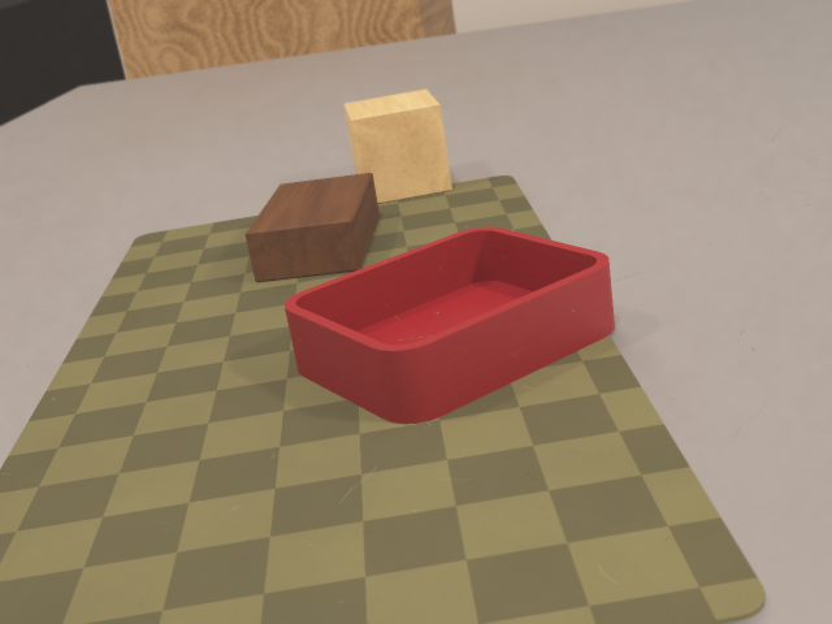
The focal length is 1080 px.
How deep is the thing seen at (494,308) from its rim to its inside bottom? 0.023 meters
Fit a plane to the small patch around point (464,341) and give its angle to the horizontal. 90°
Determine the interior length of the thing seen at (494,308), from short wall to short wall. 0.097 meters
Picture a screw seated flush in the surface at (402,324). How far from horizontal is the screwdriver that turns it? 90°
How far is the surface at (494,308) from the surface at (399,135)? 0.257 meters
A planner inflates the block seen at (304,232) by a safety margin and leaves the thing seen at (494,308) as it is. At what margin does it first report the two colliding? 0.067 meters
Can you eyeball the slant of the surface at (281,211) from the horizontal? 0°
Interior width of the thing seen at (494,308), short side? 0.076 meters
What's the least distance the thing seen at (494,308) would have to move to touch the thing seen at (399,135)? 0.163 meters
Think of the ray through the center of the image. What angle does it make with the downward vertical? 68°
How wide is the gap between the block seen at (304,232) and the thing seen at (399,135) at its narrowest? 0.026 meters
